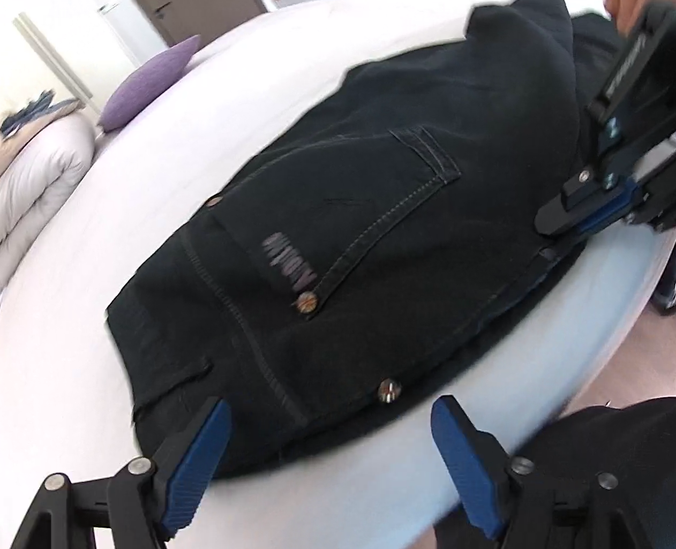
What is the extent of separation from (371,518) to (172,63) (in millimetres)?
1135

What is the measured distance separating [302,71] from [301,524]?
1.839 feet

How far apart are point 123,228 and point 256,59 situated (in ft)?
1.51

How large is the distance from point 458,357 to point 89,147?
3.240ft

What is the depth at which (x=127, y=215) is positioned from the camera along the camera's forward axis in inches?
15.62

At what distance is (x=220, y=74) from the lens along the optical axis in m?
0.61

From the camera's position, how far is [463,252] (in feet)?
0.54

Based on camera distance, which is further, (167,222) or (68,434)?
(167,222)

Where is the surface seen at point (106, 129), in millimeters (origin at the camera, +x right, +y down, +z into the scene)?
(-712, -483, 764)

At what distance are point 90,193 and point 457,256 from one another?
72.4 cm

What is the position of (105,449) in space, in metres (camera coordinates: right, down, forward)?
(-0.209, 0.148, 0.205)

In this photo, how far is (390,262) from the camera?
6.71 inches

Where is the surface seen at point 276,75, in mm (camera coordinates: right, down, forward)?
(-100, -341, 475)

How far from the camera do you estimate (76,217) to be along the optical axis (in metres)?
0.51

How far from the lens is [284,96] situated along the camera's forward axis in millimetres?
420

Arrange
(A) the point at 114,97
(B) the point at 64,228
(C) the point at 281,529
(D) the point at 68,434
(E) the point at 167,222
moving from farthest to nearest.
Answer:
(A) the point at 114,97 → (B) the point at 64,228 → (E) the point at 167,222 → (D) the point at 68,434 → (C) the point at 281,529

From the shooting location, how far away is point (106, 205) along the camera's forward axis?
1.490 feet

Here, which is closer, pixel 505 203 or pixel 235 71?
pixel 505 203

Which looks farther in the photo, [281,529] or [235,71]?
[235,71]

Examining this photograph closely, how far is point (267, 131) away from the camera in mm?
378

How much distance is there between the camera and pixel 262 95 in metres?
0.45

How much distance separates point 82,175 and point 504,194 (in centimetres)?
91.9

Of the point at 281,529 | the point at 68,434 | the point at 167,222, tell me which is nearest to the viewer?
the point at 281,529
